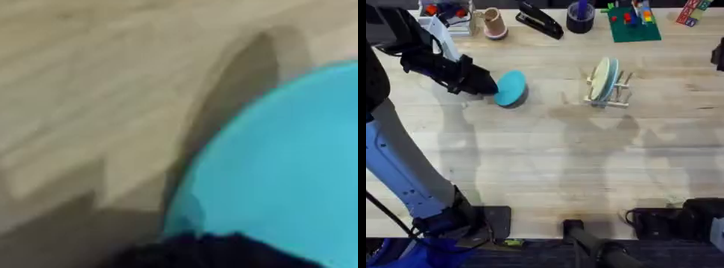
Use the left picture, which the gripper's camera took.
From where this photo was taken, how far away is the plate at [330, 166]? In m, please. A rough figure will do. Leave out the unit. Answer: 0.21
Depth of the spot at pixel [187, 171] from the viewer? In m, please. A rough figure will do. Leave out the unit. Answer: 0.20
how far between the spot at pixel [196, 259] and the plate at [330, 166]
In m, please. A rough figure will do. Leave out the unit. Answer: 0.06
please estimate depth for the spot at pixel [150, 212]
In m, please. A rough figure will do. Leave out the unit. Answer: 0.19
